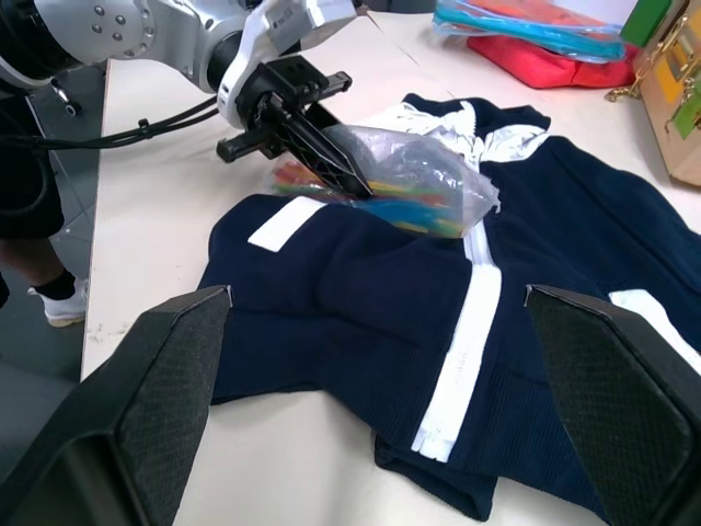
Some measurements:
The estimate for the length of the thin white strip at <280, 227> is 0.042 meters.
